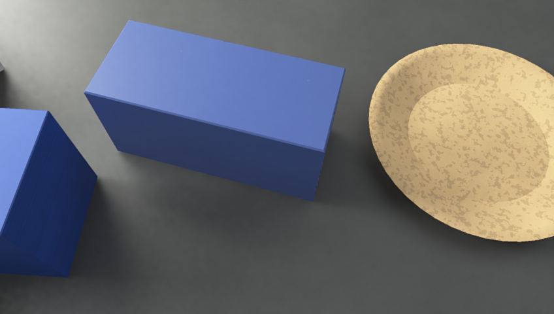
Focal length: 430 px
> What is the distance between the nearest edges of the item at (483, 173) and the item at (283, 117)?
about 2cm
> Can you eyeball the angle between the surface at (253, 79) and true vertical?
about 90°
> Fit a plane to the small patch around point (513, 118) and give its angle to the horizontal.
about 0°
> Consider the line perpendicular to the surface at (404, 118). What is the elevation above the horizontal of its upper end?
about 68°
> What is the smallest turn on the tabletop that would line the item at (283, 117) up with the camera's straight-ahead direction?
about 77°
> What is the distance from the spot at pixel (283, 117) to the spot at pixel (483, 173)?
about 14cm
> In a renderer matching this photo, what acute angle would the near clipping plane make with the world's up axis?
about 61°
